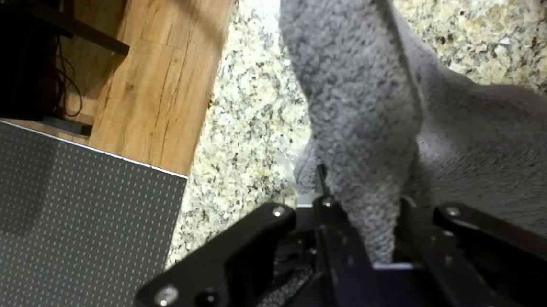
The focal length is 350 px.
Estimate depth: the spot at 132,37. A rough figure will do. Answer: 1.3 m
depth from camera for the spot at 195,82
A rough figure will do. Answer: 1.2 m
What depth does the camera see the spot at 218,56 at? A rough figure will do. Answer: 1.2 m
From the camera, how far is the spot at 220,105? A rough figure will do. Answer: 0.3 m
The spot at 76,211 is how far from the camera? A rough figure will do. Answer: 1.3 m
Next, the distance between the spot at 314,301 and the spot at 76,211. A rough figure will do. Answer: 1.5 m
